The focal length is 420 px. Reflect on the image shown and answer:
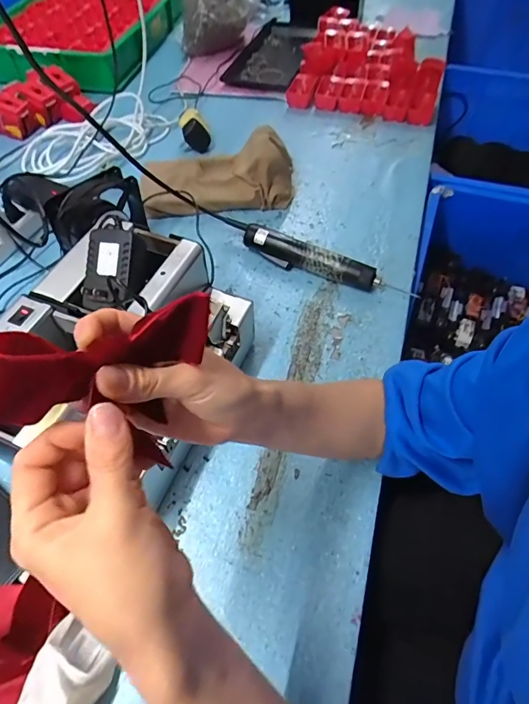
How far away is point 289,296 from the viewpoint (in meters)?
0.59

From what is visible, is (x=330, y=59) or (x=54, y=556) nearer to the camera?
(x=54, y=556)

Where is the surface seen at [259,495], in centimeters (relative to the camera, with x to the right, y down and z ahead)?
(-0.5, 14.8, 43.6)

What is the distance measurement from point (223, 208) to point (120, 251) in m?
0.34

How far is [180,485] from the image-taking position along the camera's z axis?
1.454 feet

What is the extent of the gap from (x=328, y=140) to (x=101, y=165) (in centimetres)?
42.3

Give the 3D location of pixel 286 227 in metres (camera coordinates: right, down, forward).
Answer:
(0.034, -0.198, 0.668)

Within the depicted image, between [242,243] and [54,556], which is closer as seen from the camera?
[54,556]

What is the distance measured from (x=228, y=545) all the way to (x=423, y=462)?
0.658ft

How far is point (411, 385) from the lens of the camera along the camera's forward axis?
1.194 feet

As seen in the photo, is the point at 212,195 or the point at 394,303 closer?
the point at 394,303

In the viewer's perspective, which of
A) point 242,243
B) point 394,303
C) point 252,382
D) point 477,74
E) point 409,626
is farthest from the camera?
point 477,74

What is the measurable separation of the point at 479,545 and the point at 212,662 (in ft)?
1.04

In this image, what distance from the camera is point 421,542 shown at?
437 mm

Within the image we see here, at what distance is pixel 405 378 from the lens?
37.3 cm

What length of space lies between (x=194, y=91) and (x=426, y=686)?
41.41 inches

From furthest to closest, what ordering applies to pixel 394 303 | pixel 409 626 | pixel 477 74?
1. pixel 477 74
2. pixel 394 303
3. pixel 409 626

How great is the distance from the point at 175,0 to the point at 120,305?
102.2 cm

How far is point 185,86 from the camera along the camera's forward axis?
2.995 ft

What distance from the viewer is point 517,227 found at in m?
0.75

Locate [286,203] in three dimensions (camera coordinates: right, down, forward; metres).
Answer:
(0.036, -0.248, 0.704)

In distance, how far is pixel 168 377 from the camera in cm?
22.9

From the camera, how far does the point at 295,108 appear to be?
2.889 ft
